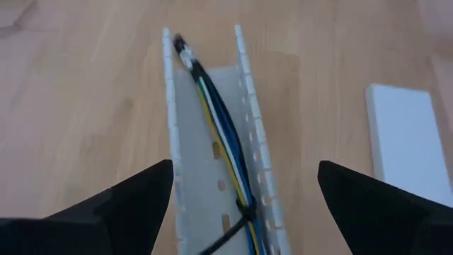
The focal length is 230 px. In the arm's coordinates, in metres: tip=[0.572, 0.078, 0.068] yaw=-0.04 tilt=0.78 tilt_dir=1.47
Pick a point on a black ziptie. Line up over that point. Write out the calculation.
Black ziptie: pixel (245, 211)
Where the gripper would land: (238, 188)
Offset right in the picture ~ 0.005 m
Offset up in the picture ~ -0.015 m
Picture right, in the arm's axes = (cos(yaw), sin(yaw)) = (cos(-0.04), sin(-0.04)) = (0.999, -0.040)
Picture up, in the arm's axes = (-sin(yaw), cos(yaw)) = (0.040, 0.999)
Move = offset right * picture right + offset up * picture up = 0.005 * (0.999, -0.040) + (-0.015) * (0.040, 0.999) = (0.004, -0.015) m
Goal = tip + move = (0.572, 0.078) + (0.004, -0.015) = (0.576, 0.063) m
Distance to move = sqrt(0.004**2 + (-0.015)**2) = 0.016 m
Lined up to begin with (within 0.02 m)? 0.016 < 0.02, so yes
